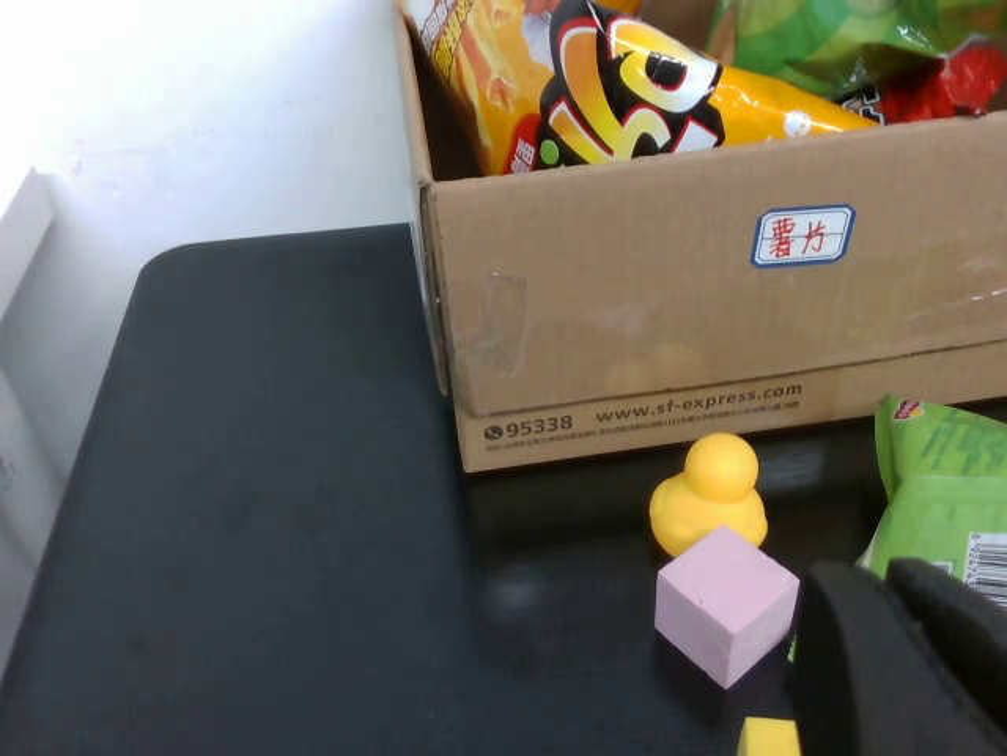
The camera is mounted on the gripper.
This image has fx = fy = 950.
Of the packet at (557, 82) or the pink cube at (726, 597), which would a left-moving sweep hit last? the packet
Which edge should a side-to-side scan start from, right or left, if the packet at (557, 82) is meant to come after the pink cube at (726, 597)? right
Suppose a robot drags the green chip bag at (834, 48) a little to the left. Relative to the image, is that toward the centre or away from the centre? toward the centre
